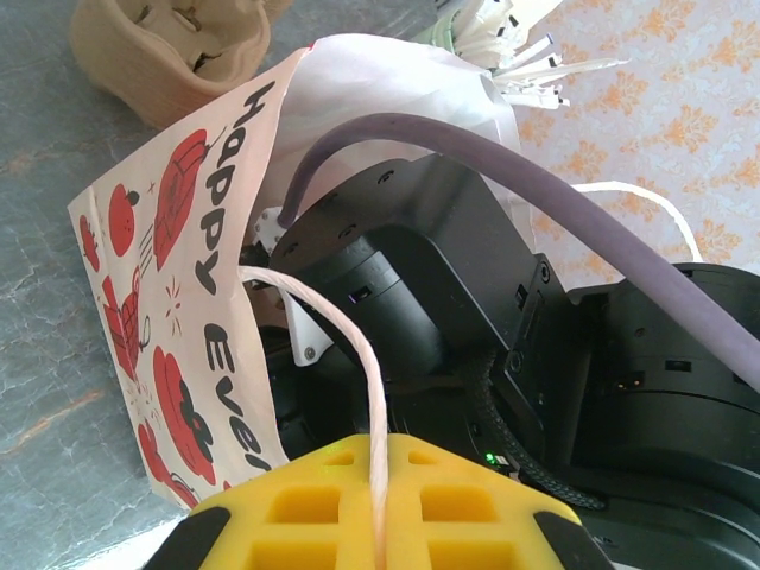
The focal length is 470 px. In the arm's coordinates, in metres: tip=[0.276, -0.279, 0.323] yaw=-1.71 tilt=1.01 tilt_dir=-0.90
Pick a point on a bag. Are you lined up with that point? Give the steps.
Bag: pixel (159, 225)
Where the gripper would land if it went straight down: (35, 408)
Error right in the picture ≈ -0.003 m
Error up in the picture ≈ 0.077 m
Picture right, in the arm's axes = (cos(yaw), sin(yaw)) = (cos(-1.71), sin(-1.71)) = (-0.139, -0.990)
Picture up, in the arm's axes = (-sin(yaw), cos(yaw)) = (0.990, -0.139)
Move = error right × picture right + error up × picture up = -0.003 × (-0.139, -0.990) + 0.077 × (0.990, -0.139) = (0.077, -0.008) m
Target = tip + move = (0.276, -0.279) + (0.077, -0.008) = (0.353, -0.287) m
Distance to move = √(0.077² + (-0.008)²) = 0.077 m
Lined up (within 0.02 m)? 0.077 ≥ 0.02, so no
